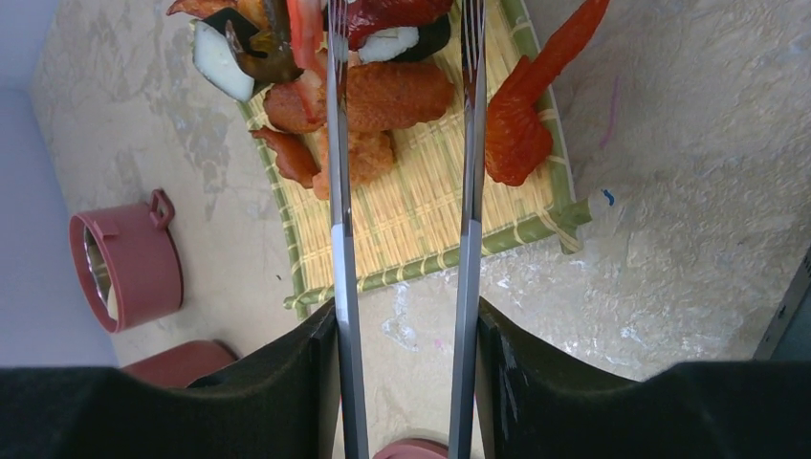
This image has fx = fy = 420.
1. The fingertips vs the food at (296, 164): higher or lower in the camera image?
lower
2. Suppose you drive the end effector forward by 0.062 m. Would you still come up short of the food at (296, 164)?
yes
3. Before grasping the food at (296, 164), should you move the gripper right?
no
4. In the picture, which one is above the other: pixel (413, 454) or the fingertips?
the fingertips
